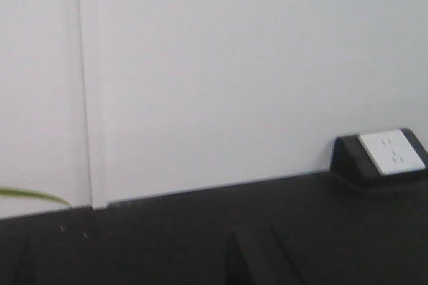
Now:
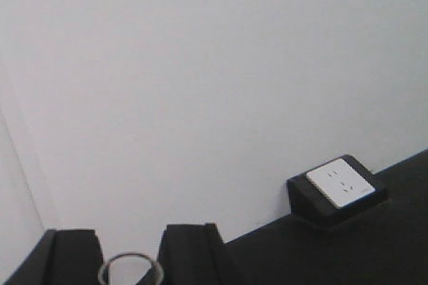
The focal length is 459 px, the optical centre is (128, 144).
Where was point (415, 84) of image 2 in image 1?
out of view
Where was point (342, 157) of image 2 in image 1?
[401, 130]
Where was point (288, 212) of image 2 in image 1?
[327, 167]
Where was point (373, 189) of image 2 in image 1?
[423, 166]
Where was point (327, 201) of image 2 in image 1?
[372, 165]
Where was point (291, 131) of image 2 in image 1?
[358, 87]
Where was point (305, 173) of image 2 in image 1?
[358, 135]
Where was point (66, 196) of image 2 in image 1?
[117, 87]
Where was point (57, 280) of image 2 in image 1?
on the gripper
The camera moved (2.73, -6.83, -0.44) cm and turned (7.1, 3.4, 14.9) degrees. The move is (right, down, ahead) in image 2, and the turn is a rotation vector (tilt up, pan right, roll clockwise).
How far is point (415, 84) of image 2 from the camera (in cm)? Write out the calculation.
In image 1: out of view, so can't triangulate
Depth by eye ≈ 94.7 cm
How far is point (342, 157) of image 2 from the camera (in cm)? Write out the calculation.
In image 1: (401, 130)
Lens distortion: small
Without the rotation = (401, 130) rotated by (-7.1, -3.4, -14.9) degrees = (359, 122)
Shift in y = 122 - 157 = -35 px
Pixels from centre = 122 - 144 = -22 px
Depth = (focal length · move down - pixels from centre · move ahead) / shift = (459 · (-6.83) - (-22) · (-0.44)) / (-35) = (-3134.97 - 9.68) / (-35) = -3144.65 / (-35) = 89.8 cm
